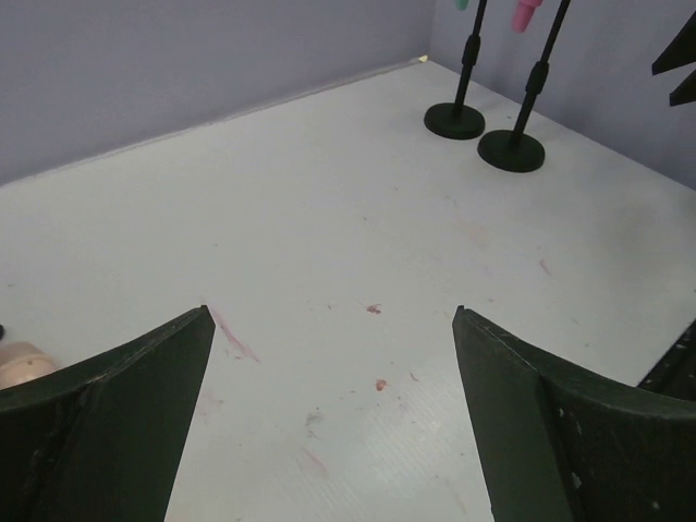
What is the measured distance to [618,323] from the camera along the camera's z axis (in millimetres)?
480

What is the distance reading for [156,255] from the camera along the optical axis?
52.2cm

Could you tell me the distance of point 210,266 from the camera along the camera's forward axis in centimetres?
51.3

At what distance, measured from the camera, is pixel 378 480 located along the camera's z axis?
35.6 cm

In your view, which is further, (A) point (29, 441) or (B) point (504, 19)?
(B) point (504, 19)

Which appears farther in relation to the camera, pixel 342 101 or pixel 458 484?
pixel 342 101

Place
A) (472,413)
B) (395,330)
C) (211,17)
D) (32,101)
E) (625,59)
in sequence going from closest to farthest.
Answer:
1. (472,413)
2. (395,330)
3. (32,101)
4. (211,17)
5. (625,59)

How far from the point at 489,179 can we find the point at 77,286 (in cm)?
57.9

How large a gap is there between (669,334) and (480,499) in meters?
0.30

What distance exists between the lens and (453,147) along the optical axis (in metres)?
0.72

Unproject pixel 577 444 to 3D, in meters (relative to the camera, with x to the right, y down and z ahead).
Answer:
(0.037, 0.030, 0.068)

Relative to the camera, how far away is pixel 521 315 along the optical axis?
48.1 centimetres

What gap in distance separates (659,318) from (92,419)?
1.895 ft

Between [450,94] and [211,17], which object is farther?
[450,94]

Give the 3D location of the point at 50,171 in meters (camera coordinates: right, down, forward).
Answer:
(-0.440, -0.132, 0.627)

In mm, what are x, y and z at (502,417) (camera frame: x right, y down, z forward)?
(38, 38, 102)

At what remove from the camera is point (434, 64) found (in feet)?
3.14

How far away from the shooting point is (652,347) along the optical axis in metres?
0.46

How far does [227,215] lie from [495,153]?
0.43 metres

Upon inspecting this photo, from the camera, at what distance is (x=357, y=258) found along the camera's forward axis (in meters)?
0.53

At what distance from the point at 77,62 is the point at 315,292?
0.46 m

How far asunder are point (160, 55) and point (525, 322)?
633mm

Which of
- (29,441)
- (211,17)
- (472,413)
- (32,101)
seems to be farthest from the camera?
(211,17)
